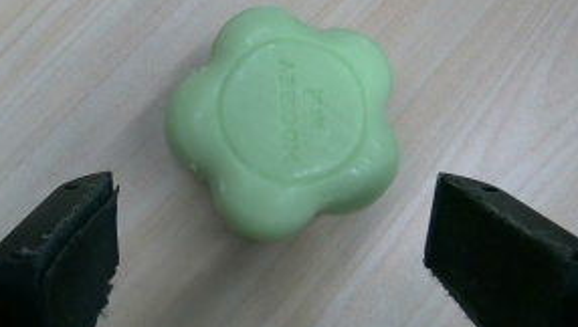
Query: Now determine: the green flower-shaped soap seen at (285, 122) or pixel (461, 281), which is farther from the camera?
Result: the green flower-shaped soap seen at (285, 122)
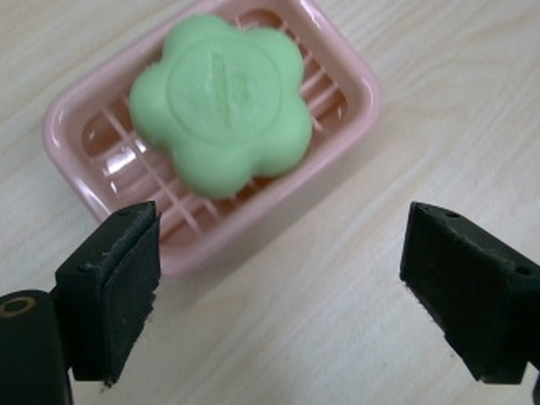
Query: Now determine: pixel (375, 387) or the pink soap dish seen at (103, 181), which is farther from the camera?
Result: pixel (375, 387)
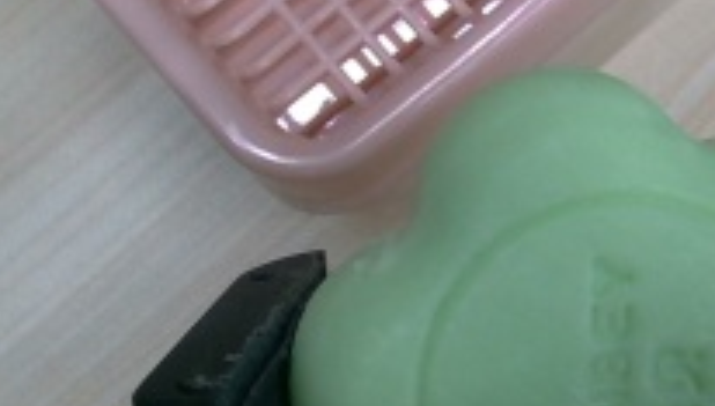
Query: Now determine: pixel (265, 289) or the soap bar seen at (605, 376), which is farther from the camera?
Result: pixel (265, 289)
